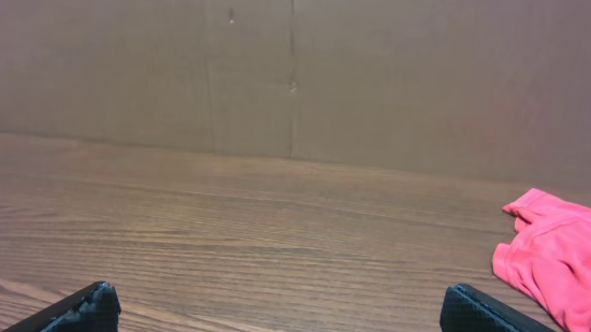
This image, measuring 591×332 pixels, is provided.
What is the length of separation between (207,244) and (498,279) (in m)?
0.320

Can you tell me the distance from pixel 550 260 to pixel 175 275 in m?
0.400

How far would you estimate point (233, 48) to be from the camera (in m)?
0.580

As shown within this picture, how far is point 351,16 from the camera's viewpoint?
53.5 centimetres

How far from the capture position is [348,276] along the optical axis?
367 millimetres

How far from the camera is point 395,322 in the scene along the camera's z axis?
12.35 inches

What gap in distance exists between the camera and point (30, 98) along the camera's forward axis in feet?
2.241

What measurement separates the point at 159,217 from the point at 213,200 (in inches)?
3.12

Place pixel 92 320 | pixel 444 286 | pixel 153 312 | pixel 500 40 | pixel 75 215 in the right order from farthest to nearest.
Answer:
pixel 500 40, pixel 75 215, pixel 444 286, pixel 153 312, pixel 92 320

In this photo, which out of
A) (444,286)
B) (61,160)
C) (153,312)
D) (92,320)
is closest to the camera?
(92,320)

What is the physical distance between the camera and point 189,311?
1.032 feet

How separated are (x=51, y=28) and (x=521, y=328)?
786 mm

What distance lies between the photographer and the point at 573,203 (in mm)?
508

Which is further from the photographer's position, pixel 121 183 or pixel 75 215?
pixel 121 183

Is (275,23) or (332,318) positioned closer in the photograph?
(332,318)

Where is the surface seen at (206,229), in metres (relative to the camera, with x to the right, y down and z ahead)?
(-0.112, 0.080, 0.434)

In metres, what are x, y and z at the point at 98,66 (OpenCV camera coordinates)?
(-0.365, -0.185, 0.630)

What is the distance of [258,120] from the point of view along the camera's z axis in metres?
0.627

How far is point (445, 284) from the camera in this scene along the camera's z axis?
0.362 meters

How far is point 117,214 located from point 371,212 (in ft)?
1.136

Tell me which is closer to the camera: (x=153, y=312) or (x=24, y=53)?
(x=153, y=312)

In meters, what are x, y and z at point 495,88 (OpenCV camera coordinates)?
(0.307, -0.118, 0.548)

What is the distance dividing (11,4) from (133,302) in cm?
62.4
